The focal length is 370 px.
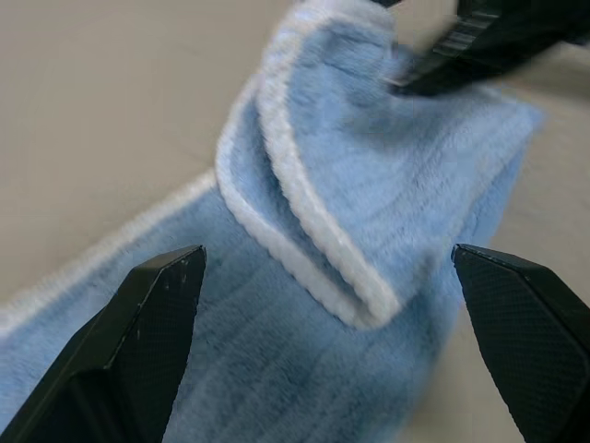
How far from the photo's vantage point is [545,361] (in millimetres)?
67

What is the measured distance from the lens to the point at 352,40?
0.141 metres

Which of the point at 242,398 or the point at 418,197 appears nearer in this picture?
the point at 242,398

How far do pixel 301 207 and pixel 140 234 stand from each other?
5.5 cm

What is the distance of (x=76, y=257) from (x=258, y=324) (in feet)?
0.226

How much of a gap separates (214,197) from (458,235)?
9.1cm

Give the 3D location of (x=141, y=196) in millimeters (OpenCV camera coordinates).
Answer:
(-63, -11, 149)

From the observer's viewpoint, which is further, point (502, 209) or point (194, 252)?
point (502, 209)

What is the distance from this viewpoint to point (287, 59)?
0.126 meters

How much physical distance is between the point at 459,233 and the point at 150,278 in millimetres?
110

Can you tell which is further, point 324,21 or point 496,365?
point 324,21

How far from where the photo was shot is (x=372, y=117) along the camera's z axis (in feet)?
0.515

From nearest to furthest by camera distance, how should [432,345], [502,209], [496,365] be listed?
[496,365], [432,345], [502,209]

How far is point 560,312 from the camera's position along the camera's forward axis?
64 mm

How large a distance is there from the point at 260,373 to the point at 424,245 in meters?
0.069

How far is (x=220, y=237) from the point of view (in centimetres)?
12.5

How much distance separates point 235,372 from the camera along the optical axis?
10.1cm

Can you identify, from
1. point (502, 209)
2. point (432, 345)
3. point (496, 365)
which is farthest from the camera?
point (502, 209)

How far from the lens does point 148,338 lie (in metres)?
0.067

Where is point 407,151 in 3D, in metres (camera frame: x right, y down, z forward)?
(0.048, -0.030, 0.153)

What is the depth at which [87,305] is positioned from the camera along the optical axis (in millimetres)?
103

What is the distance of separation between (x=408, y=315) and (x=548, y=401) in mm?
53

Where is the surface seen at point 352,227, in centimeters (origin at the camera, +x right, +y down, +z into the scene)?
(1.9, 0.2, 12.1)
